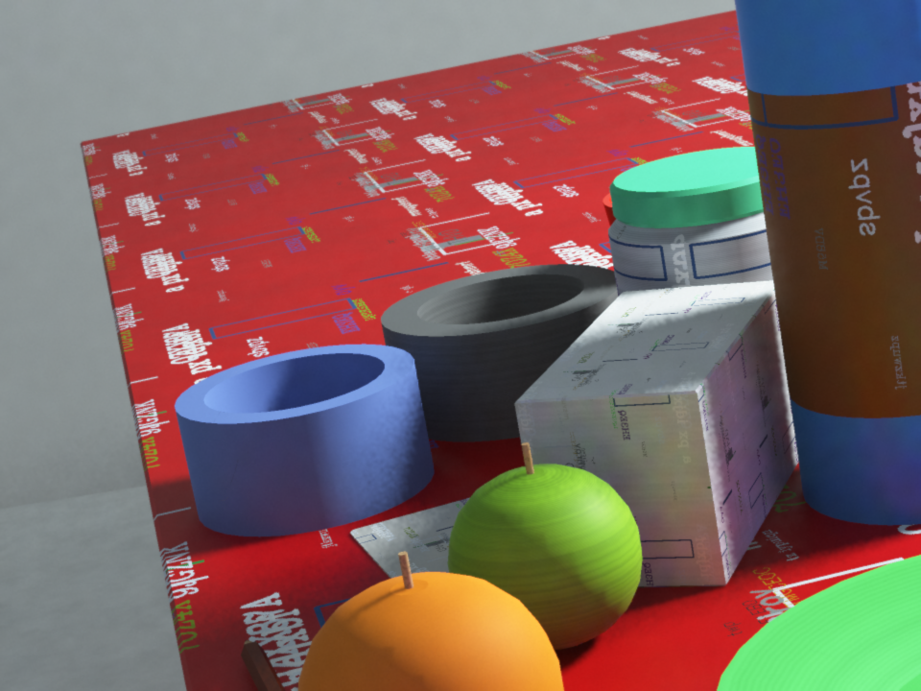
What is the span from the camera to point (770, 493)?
31.82 inches

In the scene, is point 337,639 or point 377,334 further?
point 377,334

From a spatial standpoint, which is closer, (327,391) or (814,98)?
(814,98)

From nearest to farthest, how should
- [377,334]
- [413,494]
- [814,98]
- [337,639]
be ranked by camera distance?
[337,639], [814,98], [413,494], [377,334]

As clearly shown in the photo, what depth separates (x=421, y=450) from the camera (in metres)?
0.90

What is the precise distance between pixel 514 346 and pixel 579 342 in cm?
12.5

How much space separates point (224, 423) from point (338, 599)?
105mm

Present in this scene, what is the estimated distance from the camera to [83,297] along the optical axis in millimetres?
3479

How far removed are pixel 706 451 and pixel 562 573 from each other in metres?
0.08

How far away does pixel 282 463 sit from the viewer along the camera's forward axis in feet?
2.84

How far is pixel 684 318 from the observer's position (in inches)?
32.13

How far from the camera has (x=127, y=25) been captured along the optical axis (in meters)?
3.36

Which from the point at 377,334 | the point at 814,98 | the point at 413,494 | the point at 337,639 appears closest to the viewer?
the point at 337,639

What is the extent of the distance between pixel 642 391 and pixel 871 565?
0.321 ft

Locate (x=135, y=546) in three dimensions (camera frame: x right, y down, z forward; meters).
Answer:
(-0.485, 0.300, 3.282)

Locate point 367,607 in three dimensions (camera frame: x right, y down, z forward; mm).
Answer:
(-25, 72, 602)

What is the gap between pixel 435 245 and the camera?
4.368ft

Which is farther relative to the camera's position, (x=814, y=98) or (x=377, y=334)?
(x=377, y=334)

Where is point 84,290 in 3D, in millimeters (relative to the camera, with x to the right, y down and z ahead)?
(-594, -87, 3476)

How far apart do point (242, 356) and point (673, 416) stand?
1.512ft

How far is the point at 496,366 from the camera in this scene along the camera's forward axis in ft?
3.07

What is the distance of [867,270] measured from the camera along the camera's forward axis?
0.75 m

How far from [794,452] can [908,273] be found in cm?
12.2
